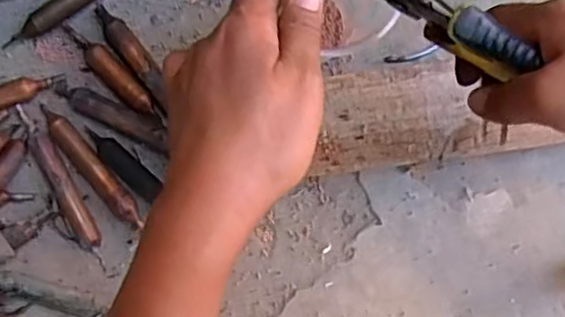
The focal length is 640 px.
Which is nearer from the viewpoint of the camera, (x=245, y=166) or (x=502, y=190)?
(x=245, y=166)

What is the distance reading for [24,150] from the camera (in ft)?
1.656

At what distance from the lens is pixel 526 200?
1.759 ft

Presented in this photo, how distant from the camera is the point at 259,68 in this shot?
0.287 m

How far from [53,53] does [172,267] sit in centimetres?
31.6

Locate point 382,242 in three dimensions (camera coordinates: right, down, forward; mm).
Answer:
(80, 68, 529)

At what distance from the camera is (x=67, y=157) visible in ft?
1.675

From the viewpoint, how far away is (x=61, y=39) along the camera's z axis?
1.710ft

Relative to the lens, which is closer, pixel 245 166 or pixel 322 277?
pixel 245 166

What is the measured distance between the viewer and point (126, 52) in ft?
1.665

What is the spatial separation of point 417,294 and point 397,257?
0.113 feet

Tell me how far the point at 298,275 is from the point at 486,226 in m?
0.154

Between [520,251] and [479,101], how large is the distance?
228 mm

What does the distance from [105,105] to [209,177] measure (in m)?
0.257

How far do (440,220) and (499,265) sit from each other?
2.31 inches

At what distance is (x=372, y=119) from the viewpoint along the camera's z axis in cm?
48.1

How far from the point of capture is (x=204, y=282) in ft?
0.890

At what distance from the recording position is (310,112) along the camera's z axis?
11.44 inches

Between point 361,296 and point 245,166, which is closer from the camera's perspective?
point 245,166

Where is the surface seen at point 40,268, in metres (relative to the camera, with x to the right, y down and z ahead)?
(-0.201, 0.091, 0.511)

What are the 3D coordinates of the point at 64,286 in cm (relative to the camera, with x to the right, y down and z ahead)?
(-17.6, 10.3, 49.9)
